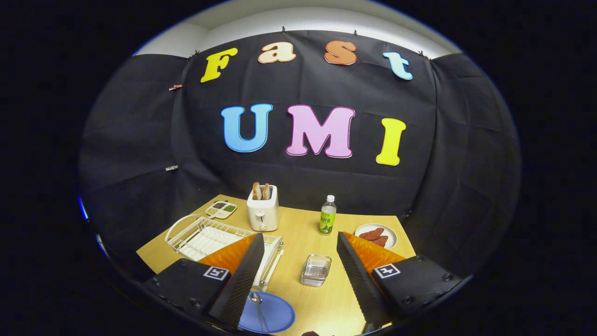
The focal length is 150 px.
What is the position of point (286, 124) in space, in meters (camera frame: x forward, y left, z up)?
(0.777, 0.089, 0.303)

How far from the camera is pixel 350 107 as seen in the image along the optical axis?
0.710 metres

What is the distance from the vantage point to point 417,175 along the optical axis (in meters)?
0.787

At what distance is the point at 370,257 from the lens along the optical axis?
0.287 ft

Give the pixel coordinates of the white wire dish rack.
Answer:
(204, 236)

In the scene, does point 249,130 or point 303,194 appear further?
point 303,194

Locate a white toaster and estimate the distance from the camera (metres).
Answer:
(263,210), 0.578 metres

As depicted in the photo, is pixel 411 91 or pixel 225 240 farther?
pixel 411 91

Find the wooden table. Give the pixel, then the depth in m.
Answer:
[298, 233], 0.631 m

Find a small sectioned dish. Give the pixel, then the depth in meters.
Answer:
(221, 210), 0.725 meters

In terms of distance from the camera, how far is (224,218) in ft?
2.193

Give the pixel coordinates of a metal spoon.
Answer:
[257, 301]

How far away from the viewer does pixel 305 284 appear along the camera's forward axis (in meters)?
0.349

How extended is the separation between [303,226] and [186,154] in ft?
3.246

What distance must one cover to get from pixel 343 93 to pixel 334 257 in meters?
0.874

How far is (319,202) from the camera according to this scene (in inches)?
35.57

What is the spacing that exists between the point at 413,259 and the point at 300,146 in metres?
0.785

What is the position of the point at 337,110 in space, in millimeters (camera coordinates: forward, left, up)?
(724, -184, 381)

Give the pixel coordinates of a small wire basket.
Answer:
[315, 269]

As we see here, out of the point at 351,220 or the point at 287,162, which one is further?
the point at 287,162

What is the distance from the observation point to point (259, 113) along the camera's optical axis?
30.15 inches

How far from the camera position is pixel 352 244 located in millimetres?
113

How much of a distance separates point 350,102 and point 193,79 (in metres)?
1.150
